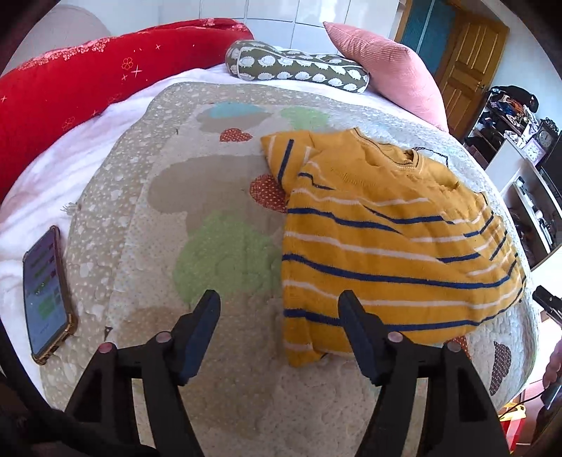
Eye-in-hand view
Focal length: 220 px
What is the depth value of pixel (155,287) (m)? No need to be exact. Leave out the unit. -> 0.15
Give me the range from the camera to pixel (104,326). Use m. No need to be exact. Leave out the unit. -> 0.12
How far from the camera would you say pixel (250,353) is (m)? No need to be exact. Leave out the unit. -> 0.13
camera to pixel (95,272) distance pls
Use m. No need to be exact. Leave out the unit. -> 0.14
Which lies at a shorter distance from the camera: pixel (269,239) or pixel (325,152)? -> pixel (269,239)
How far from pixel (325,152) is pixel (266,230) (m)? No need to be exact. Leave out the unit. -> 0.11
